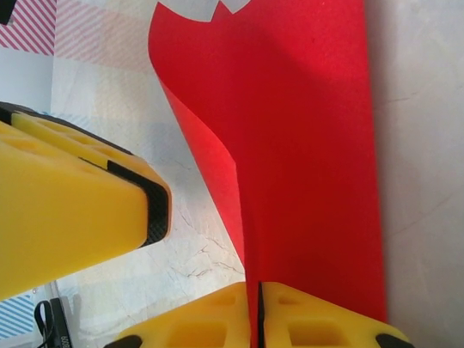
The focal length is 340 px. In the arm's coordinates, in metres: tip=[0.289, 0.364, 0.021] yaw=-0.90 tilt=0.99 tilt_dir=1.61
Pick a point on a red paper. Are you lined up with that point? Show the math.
Red paper: at (265, 82)
Spot straight below the gripper: (288, 290)
Offset right in the image ≈ -0.002 m
Offset up in the image ≈ 0.063 m
Image right, in the arm's axes = (cos(yaw), sin(yaw)) = (cos(-0.90), sin(-0.90)) = (0.622, -0.783)
Image up, in the arm's axes = (-sin(yaw), cos(yaw)) = (0.783, 0.622)
Move = offset right × image right + offset up × image up = -0.002 × (0.622, -0.783) + 0.063 × (0.783, 0.622) = (0.048, 0.041) m
New position = tip + move = (0.289, 0.364) + (0.048, 0.041) = (0.337, 0.405) m
Distance to move = √(0.048² + 0.041²) = 0.063 m
Lined up (within 0.02 m)? 0.063 ≥ 0.02, so no
